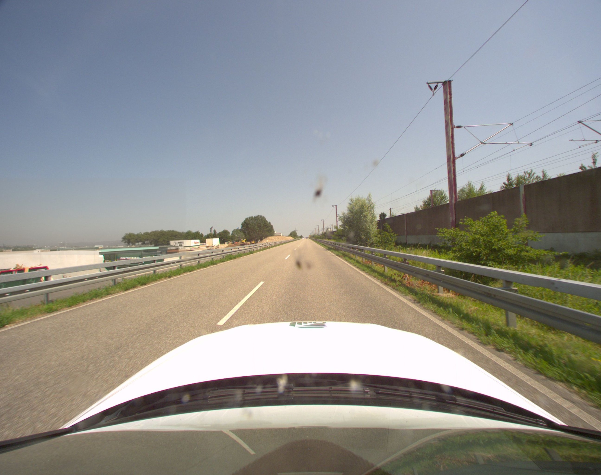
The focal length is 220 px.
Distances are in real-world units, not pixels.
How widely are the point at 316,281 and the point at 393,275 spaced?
303 cm

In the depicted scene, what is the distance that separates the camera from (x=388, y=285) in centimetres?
684

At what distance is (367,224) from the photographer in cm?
2352

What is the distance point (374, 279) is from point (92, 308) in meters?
7.81

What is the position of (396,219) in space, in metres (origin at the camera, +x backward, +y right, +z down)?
(-25.51, 10.39, -1.83)

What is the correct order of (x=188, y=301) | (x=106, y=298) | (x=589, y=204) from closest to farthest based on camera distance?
(x=188, y=301) → (x=106, y=298) → (x=589, y=204)

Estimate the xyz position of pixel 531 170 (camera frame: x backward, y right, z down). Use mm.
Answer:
(-41811, 42216, -12128)

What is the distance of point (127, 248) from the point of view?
112ft

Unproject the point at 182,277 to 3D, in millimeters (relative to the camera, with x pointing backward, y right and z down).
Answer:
(-9109, -4945, 1658)

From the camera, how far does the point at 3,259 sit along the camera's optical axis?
1949 centimetres

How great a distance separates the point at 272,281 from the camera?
7.74m

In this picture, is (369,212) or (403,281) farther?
(369,212)

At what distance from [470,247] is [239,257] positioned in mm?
15702

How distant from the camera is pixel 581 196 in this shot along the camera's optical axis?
27.2 feet

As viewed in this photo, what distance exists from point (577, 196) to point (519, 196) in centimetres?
230

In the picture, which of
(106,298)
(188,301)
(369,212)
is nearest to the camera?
(188,301)

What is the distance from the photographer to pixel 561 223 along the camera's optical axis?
8.98 meters

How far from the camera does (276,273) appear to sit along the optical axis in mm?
9445

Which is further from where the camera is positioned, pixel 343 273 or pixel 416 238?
pixel 416 238

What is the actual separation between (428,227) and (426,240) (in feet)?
3.78

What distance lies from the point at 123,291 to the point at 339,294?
656 centimetres

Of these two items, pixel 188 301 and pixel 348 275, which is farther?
pixel 348 275

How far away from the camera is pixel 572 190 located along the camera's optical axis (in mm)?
8579
